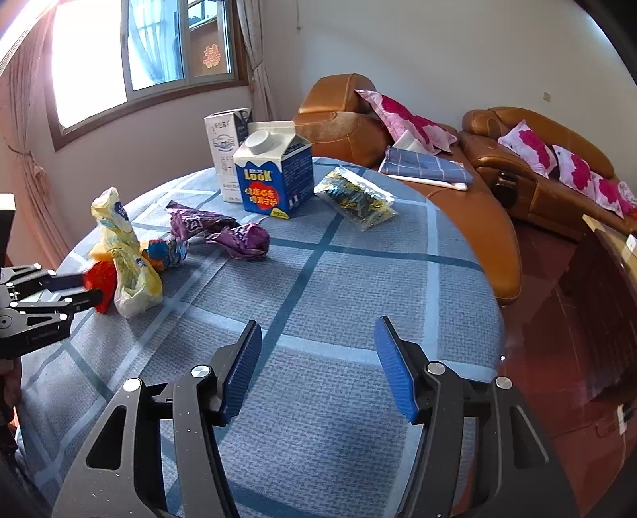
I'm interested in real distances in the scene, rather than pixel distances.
- If I drew a straight line from point (283, 143) to point (501, 169), how long would it be?
- Roughly 1589 mm
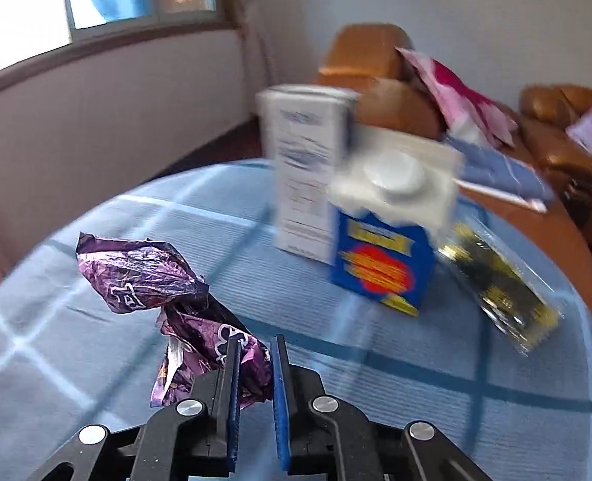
- If I drew a straight line from point (395, 77) to point (107, 72), how long would it be?
- Roughly 1268 mm
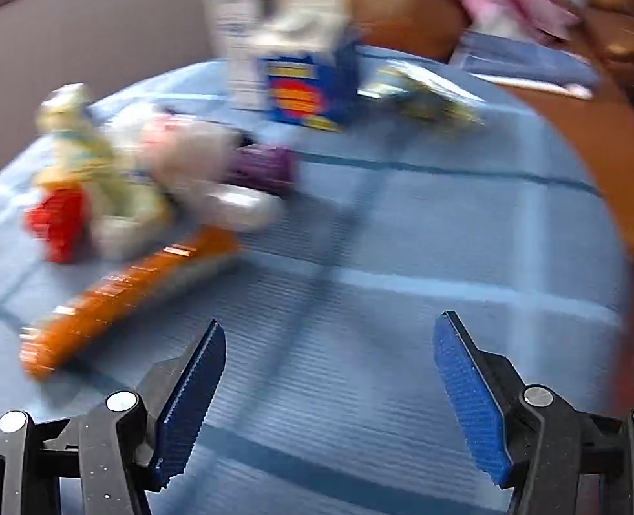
- If I drew a straight line from point (466, 26) to point (545, 3), how long would it be?
- Roughly 606 mm
